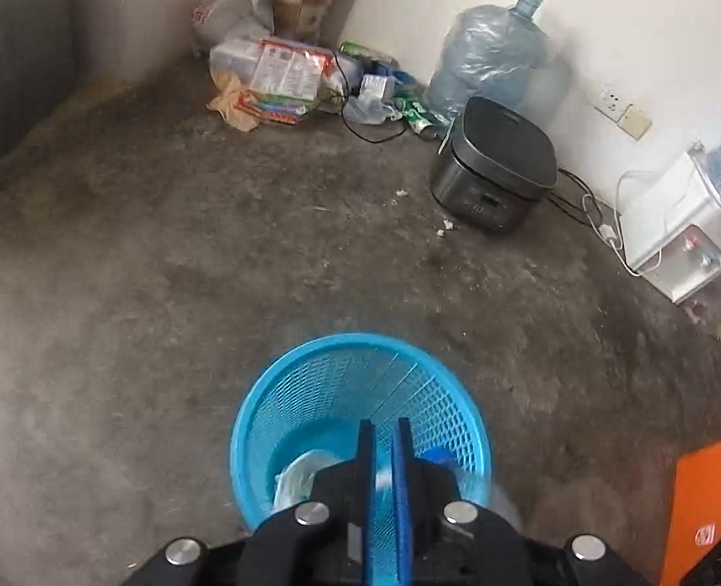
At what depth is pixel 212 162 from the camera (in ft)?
2.58

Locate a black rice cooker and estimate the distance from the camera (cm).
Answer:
[493,174], 72.9 cm

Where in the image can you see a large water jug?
(493,54)

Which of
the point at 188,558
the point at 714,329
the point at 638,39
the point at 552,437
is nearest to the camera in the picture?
the point at 188,558

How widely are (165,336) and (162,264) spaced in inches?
5.36

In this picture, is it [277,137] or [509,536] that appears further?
[277,137]

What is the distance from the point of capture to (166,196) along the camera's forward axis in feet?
2.33

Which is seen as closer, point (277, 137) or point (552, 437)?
point (552, 437)

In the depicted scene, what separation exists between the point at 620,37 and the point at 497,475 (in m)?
1.15

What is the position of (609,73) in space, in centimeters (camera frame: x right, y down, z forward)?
(69.0, -65.0, 88.3)

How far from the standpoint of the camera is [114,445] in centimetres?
46.4

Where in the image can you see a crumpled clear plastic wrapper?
(297, 477)

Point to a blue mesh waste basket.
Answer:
(257, 421)

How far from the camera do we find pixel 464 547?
0.06 m

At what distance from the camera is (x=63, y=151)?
69.7 centimetres

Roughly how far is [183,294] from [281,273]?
0.563ft

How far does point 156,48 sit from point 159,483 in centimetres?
105.5

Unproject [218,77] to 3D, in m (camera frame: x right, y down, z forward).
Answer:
(-0.361, -0.557, 0.898)

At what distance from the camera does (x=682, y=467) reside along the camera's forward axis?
27.31 inches

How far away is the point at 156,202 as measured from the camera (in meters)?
0.70

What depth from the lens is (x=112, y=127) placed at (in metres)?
0.77

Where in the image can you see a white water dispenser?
(683, 235)
